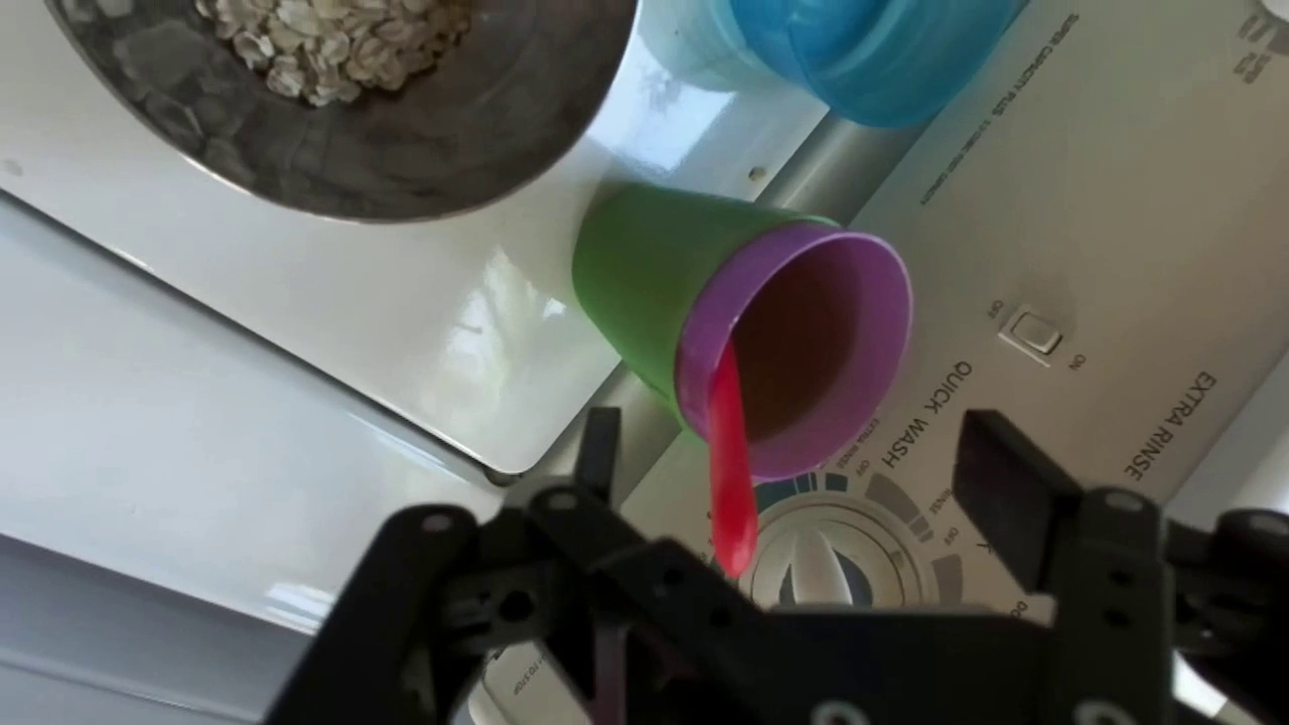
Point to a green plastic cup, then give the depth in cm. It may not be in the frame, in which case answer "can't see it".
[650, 263], 22.3cm
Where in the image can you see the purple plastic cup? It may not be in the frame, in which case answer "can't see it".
[875, 322]
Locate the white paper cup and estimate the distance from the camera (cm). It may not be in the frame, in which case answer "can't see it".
can't see it
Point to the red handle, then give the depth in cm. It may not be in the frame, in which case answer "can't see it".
[734, 483], 15.1cm
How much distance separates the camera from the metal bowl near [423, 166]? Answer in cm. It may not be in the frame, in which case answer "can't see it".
18.5cm.
